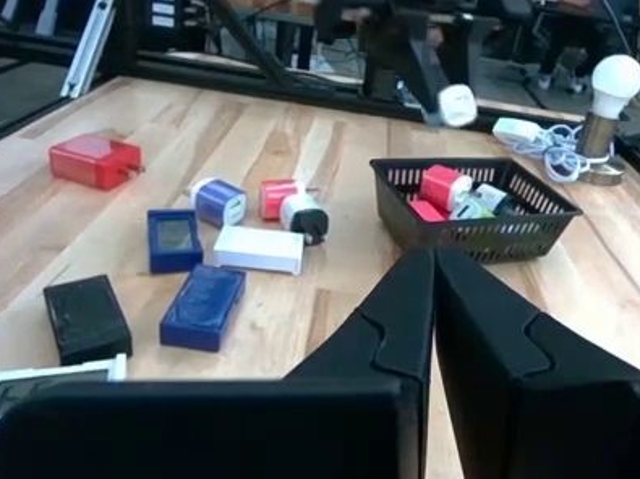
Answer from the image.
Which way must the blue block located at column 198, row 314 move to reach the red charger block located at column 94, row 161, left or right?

left

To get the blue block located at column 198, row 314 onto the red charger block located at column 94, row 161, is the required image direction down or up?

up

